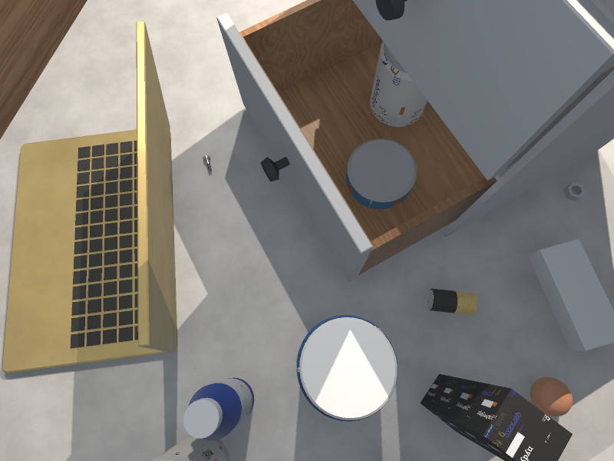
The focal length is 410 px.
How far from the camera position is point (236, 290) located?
1.652 ft

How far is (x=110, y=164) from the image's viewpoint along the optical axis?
21.36 inches

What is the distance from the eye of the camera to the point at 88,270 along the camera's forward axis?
50.4cm

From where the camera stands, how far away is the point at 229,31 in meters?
0.413

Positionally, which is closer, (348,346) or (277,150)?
(348,346)

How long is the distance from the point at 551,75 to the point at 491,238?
1.004 feet

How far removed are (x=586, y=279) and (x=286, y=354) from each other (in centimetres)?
35.5

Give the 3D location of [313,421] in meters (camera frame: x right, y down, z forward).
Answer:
(0.007, 0.215, 0.459)

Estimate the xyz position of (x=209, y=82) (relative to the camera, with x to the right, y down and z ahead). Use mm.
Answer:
(-141, -214, 590)

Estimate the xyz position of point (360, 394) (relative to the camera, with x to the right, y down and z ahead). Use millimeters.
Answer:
(44, 135, 336)

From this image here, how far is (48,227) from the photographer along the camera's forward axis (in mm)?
521

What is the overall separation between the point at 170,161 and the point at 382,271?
12.30 inches

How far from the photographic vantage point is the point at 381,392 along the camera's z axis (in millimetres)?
336

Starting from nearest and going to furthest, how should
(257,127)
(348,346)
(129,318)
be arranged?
(348,346) → (129,318) → (257,127)

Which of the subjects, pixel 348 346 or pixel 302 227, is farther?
pixel 302 227

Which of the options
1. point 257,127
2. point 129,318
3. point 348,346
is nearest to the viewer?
point 348,346

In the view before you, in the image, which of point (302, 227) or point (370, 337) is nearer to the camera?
point (370, 337)

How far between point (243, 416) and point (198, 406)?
0.263ft

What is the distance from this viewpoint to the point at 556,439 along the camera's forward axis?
281 mm

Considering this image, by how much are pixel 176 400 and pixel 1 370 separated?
21.7 cm

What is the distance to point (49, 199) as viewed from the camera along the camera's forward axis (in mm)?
532

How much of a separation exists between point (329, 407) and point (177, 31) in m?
0.570

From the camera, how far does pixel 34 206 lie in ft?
1.739
